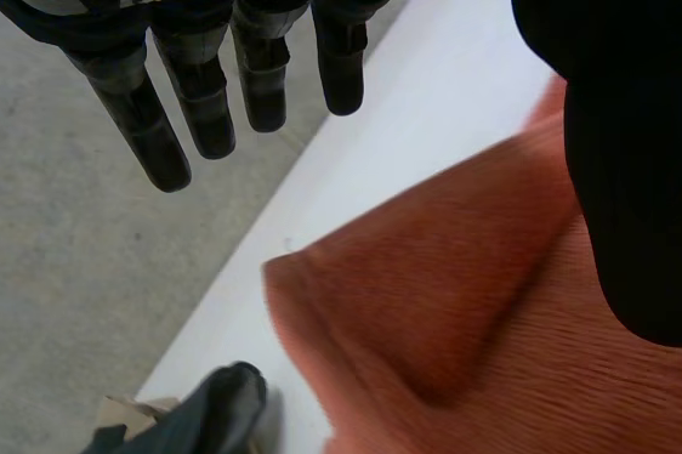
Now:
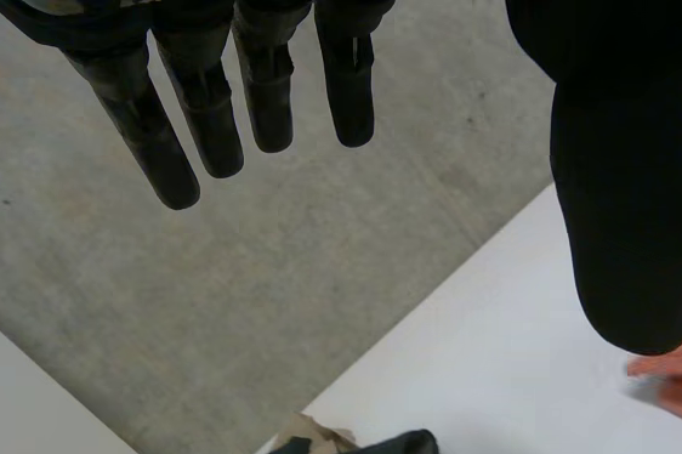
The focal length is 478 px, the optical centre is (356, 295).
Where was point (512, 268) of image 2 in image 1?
[336, 156]
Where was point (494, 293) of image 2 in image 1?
[320, 188]
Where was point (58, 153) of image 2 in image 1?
out of view
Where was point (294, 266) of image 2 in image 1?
[71, 217]
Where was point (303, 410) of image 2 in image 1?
[139, 393]
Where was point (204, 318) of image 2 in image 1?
out of view
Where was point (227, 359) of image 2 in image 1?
[12, 358]
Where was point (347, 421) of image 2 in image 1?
[180, 388]
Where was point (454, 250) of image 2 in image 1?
[275, 161]
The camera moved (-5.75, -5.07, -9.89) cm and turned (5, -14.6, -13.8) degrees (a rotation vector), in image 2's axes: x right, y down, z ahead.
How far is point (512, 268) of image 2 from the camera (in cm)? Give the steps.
Match in image 1: (336, 156)
Lens distortion: small
Corrected for the turn = (336, 156) rotated by (-5, 14.6, 13.8) degrees = (487, 211)
Disparity in y = 211 − 268 = -57 px
Pixels from centre = 211 − 295 = -84 px
Depth = (focal length × move down − pixels from centre × move ahead) ÷ disparity = (478 × (-5.07) − (-84) × (-9.89)) ÷ (-57) = (-2423.46 − 830.76) ÷ (-57) = -3254.22 ÷ (-57) = 57.1 cm
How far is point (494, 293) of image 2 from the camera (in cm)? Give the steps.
Match in image 1: (320, 188)
Lens distortion: small
Corrected for the turn = (320, 188) rotated by (-5, 14.6, 13.8) degrees = (463, 238)
Disparity in y = 238 − 293 = -55 px
Pixels from centre = 238 − 295 = -57 px
Depth = (focal length × move down − pixels from centre × move ahead) ÷ disparity = (478 × (-5.07) − (-57) × (-9.89)) ÷ (-55) = (-2423.46 − 563.73) ÷ (-55) = -2987.19 ÷ (-55) = 54.3 cm
